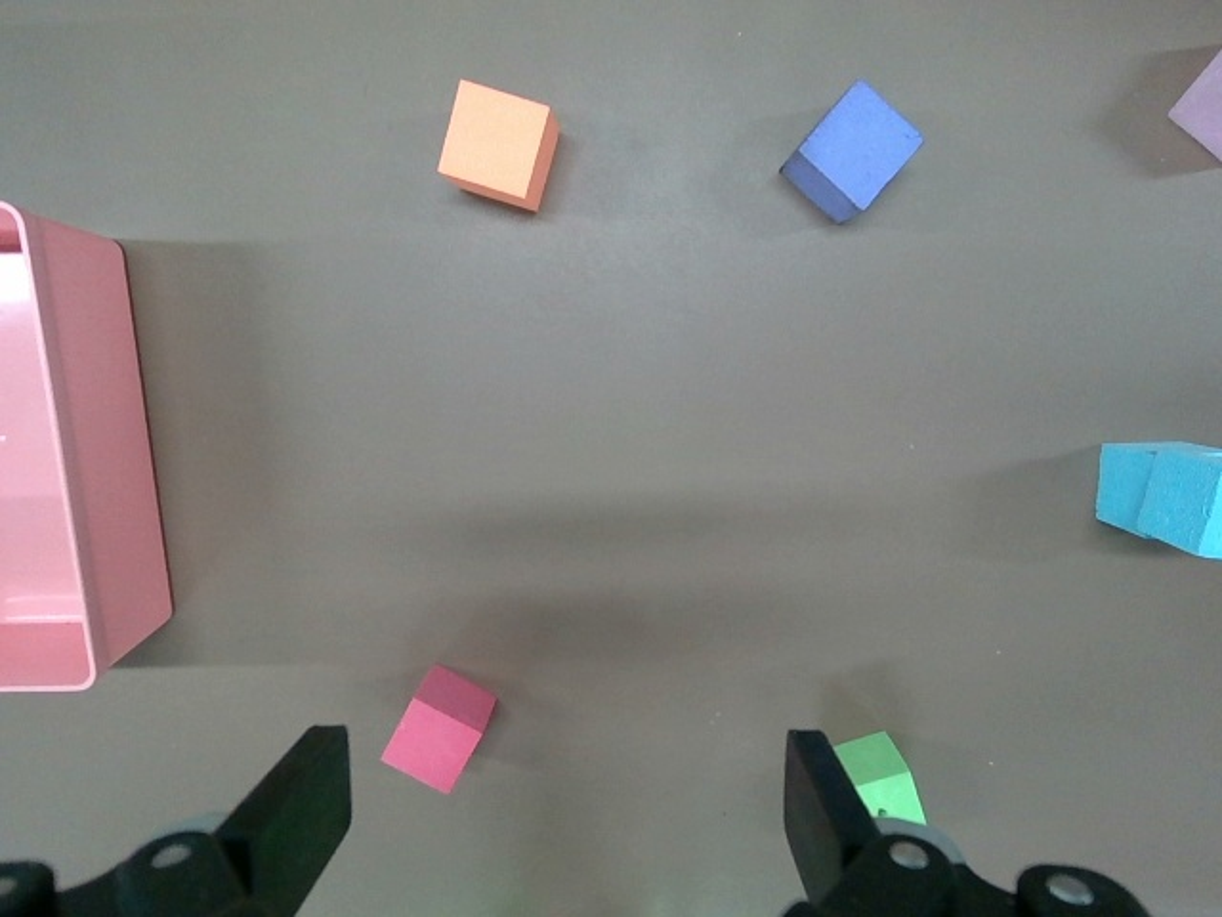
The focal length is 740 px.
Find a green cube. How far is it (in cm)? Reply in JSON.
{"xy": [871, 759], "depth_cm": 57.6}
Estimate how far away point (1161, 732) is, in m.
0.598
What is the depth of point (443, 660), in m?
0.598
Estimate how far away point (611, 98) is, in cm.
52.9
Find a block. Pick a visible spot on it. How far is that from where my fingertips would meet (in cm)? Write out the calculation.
Where the fingertips would meet: at (570, 746), depth ≈ 16.4 cm
Block: at (503, 134), depth ≈ 47.5 cm
Forward = object depth − fingertip depth = 47.5 − 16.4 = 31.1 cm
Right of the fingertips ≈ -6.3 cm
Down from the fingertips ≈ -27.6 cm
Total distance = √(forward² + right² + down²) = √(31.1² + (-6.3)² + (-27.6)²) = 42.1 cm
